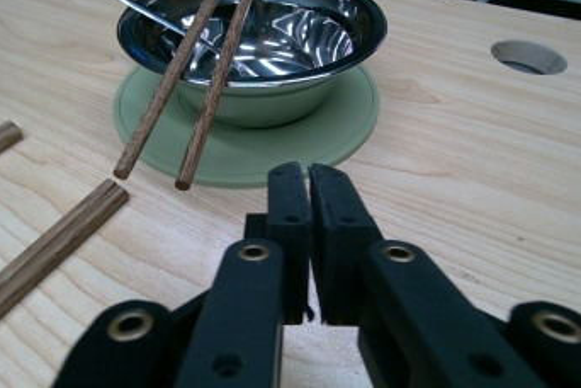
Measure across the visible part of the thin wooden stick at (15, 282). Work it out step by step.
True size ~ 1.3 cm
Opposite edges: (3, 269), (25, 293)
Apparent size = sqrt((25 - 3)**2 + (293 - 269)**2) = 33 px
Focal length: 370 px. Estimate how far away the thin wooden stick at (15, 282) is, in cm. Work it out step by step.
Depth = focal length * true size / apparent size = 370 * 1.3 / 33 = 14.6 cm
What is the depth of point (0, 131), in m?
0.20
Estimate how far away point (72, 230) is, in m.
0.15
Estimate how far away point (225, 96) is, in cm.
16.9
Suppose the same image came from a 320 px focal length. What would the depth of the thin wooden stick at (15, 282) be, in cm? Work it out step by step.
Depth = focal length * true size / apparent size = 320 * 1.3 / 33 = 12.6 cm
